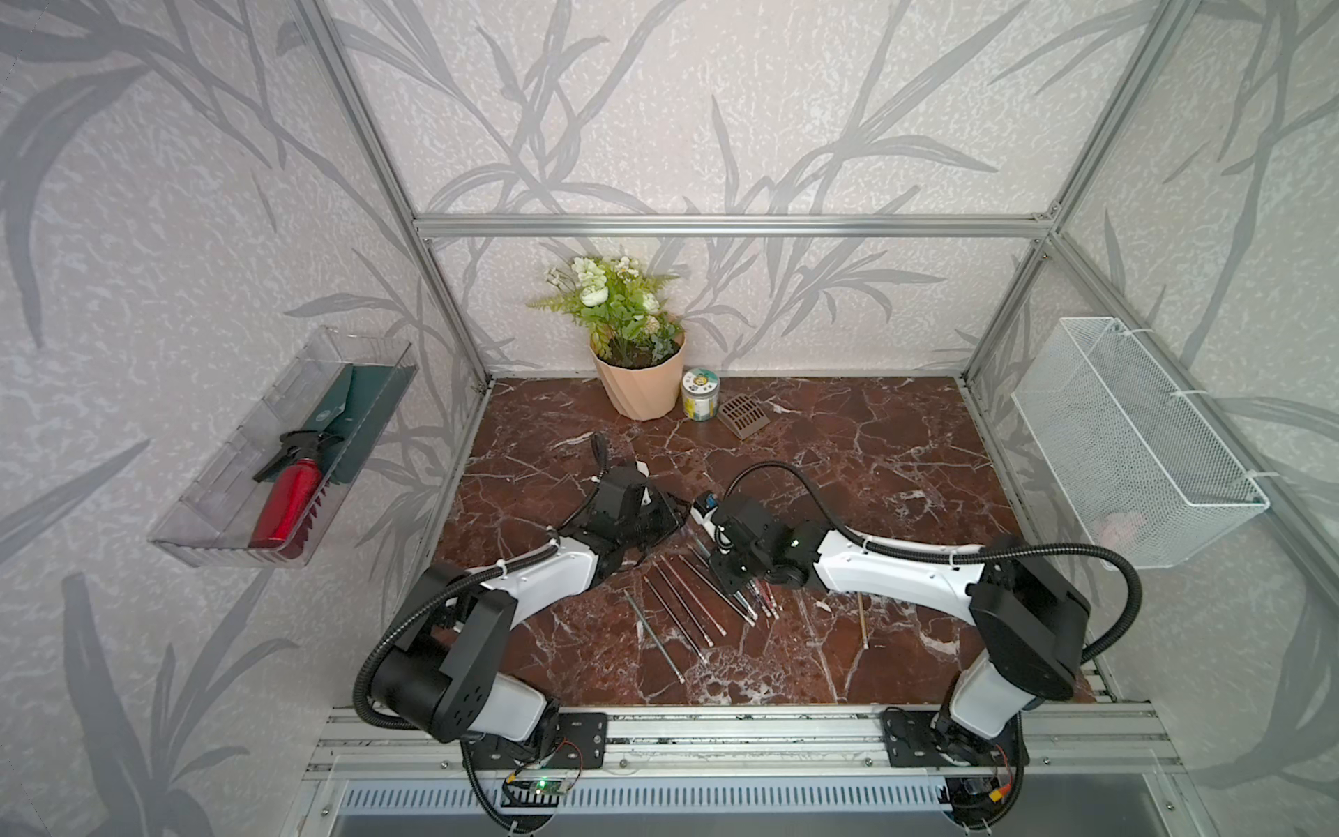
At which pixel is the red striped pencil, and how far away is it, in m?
(694, 597), 0.887 m
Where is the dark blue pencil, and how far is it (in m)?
(672, 617), 0.866 m
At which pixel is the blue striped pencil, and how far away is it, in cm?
(692, 619), 86.5 cm
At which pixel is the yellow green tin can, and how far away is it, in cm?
(700, 387), 109.2 cm
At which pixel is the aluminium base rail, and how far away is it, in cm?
(1064, 736), 76.4 cm
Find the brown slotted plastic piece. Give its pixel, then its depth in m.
(743, 416), 1.124 m
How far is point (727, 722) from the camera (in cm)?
77.9
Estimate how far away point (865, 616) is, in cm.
86.8
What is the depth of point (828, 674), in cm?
81.3
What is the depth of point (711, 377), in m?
1.11
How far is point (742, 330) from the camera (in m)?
1.18
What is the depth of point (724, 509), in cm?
68.8
